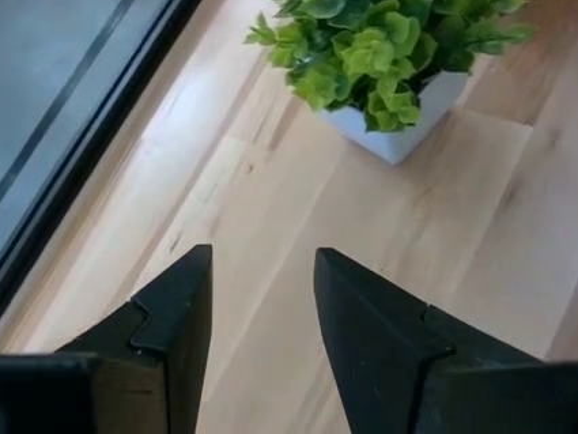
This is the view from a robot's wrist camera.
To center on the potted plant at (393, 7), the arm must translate right.
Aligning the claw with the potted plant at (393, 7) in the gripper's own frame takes 1.9in to the right and 2.5in up.
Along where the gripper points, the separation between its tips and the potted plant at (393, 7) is 3.1in.
